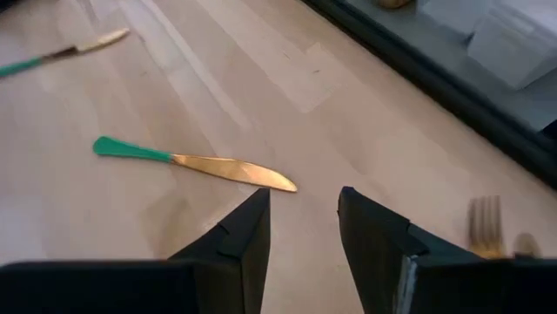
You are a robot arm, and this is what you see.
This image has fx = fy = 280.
i need the depth for the knife at (196, 163)
Measure in inches. Just the number.
10.9
Depth to the spot at (132, 148), please. Measure in inches. Just the number.
11.7
The spot at (134, 49) is it farther from camera than the spot at (348, 235)? Answer yes or no.
Yes.
How far would I have to move to get from the spot at (132, 148) to the knife at (196, 163) in a straight line? Measure in inches. Just the number.
3.0
